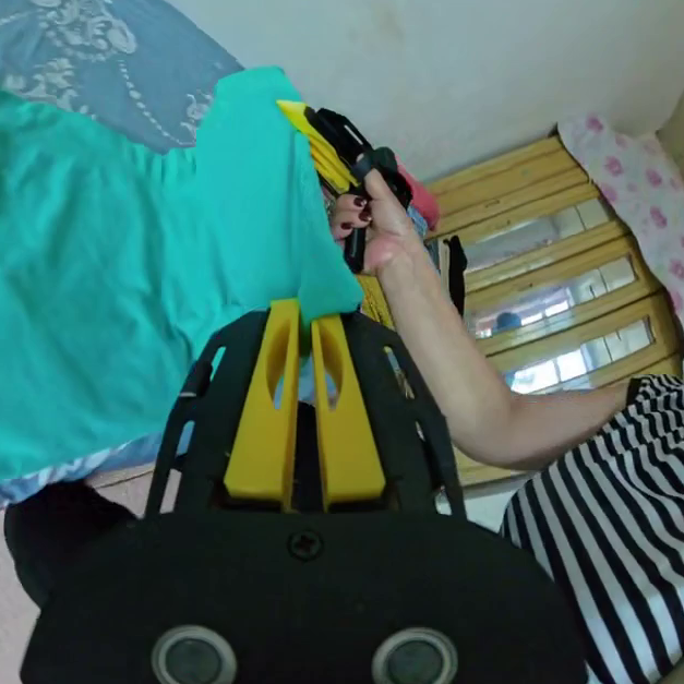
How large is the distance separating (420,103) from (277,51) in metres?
0.81

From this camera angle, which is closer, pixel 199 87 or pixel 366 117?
pixel 199 87

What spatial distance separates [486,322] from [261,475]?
2.19 metres

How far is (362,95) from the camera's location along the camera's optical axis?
1.13m

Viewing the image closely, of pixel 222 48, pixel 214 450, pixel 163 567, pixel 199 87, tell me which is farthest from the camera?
pixel 222 48

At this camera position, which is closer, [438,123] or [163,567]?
[163,567]

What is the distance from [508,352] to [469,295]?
47.8cm

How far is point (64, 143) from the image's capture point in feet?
0.71

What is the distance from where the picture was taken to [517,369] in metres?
1.92

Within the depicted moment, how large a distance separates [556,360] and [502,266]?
2.421 feet

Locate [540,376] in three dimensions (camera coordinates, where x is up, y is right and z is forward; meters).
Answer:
(-0.261, 1.364, 1.872)

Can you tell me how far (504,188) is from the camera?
1806mm

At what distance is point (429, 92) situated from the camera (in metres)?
1.18

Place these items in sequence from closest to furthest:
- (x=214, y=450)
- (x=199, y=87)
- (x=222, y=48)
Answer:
(x=214, y=450), (x=199, y=87), (x=222, y=48)

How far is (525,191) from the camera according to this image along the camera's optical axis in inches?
68.61

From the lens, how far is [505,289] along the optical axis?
1.91m

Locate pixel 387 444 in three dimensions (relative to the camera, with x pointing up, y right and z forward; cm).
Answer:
(-2.6, 1.2, 7.5)

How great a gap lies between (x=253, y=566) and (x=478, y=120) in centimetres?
213.1

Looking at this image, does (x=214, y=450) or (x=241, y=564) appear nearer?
(x=241, y=564)

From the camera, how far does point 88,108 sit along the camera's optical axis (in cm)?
27.8

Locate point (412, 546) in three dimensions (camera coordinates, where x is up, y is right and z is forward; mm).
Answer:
(-39, 14, 51)

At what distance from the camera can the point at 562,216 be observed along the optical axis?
167.3 centimetres

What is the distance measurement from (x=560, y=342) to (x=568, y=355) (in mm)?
115
